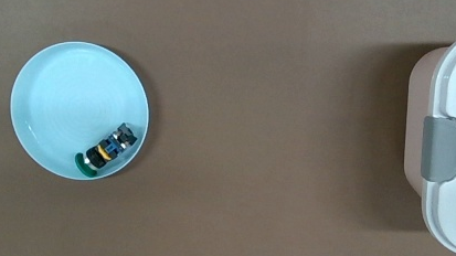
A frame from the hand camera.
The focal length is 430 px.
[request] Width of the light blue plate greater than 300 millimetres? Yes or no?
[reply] No.
